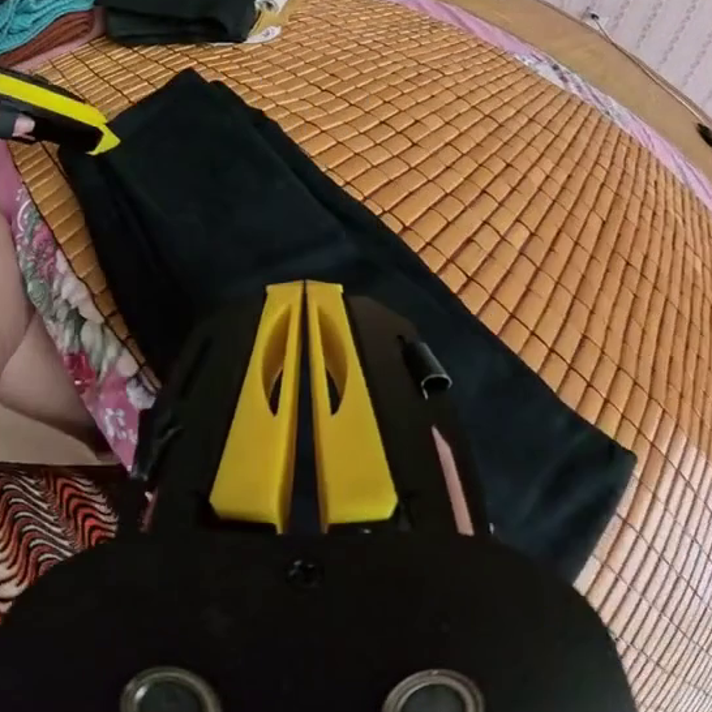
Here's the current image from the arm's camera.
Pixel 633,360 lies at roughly 360 millimetres from the camera.
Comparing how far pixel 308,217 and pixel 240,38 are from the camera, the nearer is pixel 308,217.
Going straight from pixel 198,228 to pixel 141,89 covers 338 millimetres.
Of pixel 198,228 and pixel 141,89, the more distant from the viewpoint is pixel 141,89.
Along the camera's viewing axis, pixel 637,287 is 408 millimetres out.
